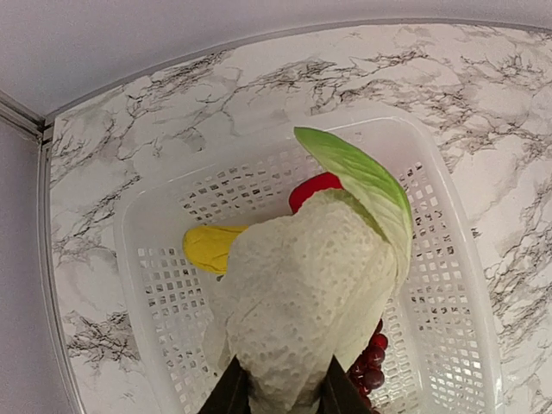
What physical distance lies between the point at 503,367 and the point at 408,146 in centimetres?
30.8

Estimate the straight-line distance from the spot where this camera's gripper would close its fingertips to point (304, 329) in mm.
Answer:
28

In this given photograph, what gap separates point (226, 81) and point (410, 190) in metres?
0.259

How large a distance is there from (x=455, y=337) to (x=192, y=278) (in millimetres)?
253

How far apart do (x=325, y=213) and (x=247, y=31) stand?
1.226 feet

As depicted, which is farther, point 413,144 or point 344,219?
point 413,144

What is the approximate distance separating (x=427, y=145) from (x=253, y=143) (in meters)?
0.135

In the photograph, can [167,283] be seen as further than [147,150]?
No

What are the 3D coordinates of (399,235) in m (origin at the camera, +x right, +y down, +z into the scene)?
(0.044, 0.008, 0.103)

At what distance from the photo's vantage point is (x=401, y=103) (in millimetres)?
325

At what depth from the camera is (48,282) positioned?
32.0 centimetres

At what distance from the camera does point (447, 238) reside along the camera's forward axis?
203 mm

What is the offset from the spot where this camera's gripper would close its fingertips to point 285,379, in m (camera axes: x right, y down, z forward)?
(0.000, -0.007, -0.022)

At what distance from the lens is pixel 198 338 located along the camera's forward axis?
0.247 meters

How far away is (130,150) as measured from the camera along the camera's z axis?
335 mm

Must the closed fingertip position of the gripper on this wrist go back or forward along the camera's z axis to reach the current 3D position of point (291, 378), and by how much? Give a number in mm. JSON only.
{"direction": "back", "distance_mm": 22}

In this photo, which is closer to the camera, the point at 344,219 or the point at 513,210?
the point at 344,219

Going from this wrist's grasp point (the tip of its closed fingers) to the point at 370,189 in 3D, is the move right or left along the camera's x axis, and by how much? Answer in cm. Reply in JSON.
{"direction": "right", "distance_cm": 3.3}

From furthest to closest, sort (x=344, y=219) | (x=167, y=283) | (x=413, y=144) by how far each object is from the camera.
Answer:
(x=167, y=283)
(x=413, y=144)
(x=344, y=219)

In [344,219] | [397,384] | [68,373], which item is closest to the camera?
[344,219]

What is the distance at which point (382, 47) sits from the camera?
1.126 feet

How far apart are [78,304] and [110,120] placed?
0.831ft

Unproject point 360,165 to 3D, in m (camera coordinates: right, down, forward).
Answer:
(0.032, -0.019, 0.112)

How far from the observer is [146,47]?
336 mm

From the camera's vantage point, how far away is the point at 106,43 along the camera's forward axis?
30.3 centimetres

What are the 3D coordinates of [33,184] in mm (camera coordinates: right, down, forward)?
(-409, -47, 358)

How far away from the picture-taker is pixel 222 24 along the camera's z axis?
33.9cm
